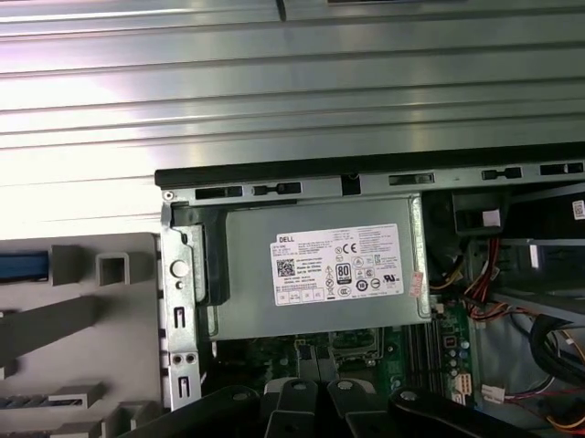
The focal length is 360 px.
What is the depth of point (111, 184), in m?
0.373
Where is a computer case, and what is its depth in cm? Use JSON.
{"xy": [366, 176], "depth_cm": 20.9}
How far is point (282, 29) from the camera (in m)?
0.385
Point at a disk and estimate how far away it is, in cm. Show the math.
Pixel: (20, 266)
Endpoints: (24, 252), (25, 280)
Size in the image = √((25 − 24)² + (280 − 252)²) = 28 px
True size ≈ 2.3 cm
Distance from the camera = focal length × true size / size in the image = 360 × 2.3 / 28 = 29.6 cm
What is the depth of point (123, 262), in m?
0.353
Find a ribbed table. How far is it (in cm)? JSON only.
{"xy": [275, 101], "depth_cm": 38.1}
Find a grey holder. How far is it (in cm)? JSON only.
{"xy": [101, 315], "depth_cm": 36.1}
